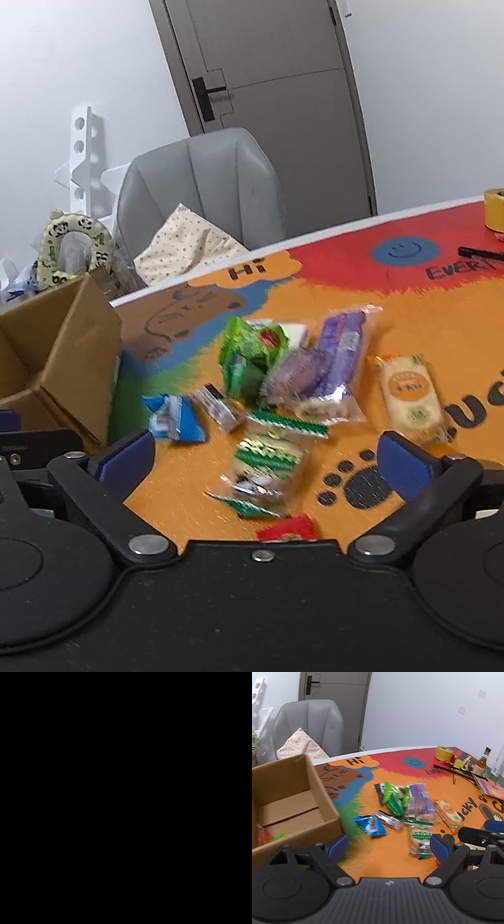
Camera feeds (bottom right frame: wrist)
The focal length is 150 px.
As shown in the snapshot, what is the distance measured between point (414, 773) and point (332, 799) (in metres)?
0.29

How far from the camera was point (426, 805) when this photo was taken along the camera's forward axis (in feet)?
1.10

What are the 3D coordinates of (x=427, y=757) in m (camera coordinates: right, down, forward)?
(0.214, -0.176, 0.626)

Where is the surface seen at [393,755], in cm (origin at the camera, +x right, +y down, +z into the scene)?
(6.1, -16.9, 58.8)

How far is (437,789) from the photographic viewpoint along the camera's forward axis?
445 mm

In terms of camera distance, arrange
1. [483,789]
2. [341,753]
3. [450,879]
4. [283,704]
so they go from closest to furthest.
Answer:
[450,879] → [483,789] → [341,753] → [283,704]

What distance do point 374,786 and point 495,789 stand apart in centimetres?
47.8

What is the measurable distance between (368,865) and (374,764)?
35.3cm

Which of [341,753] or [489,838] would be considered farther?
[341,753]

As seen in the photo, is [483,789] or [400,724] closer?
[483,789]

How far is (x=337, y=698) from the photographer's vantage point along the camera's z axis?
1.54 meters

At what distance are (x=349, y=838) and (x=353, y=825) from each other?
0.03 meters

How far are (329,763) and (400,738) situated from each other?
44.06 inches

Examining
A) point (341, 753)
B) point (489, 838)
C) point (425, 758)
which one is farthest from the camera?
point (341, 753)

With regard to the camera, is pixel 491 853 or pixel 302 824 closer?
pixel 491 853

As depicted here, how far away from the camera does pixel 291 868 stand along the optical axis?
0.06 meters

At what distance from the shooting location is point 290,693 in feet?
3.88

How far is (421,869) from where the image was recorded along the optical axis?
24.3 cm

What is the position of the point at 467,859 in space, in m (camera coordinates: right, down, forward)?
(0.056, 0.039, 0.079)

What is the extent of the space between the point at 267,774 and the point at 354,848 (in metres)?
0.24

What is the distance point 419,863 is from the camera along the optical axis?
25.3 centimetres

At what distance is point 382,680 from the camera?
1.37 m

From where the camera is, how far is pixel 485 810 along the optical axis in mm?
402
